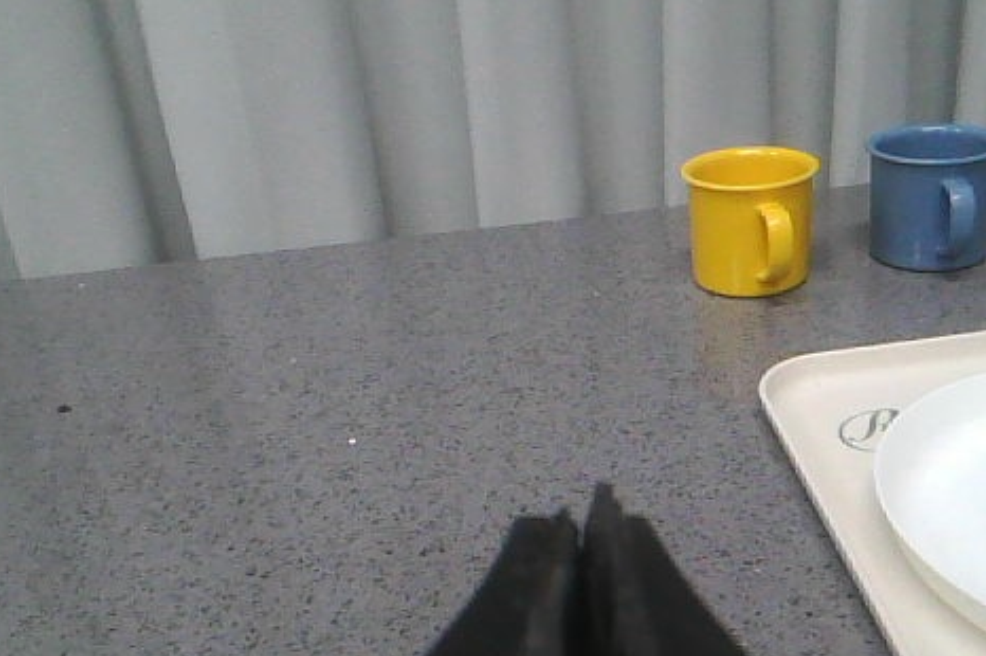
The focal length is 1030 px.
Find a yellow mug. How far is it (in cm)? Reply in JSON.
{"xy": [750, 199], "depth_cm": 55.2}
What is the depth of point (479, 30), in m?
0.68
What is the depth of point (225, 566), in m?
0.40
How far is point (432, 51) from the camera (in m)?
0.69
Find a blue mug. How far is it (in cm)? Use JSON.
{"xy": [934, 170], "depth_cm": 56.3}
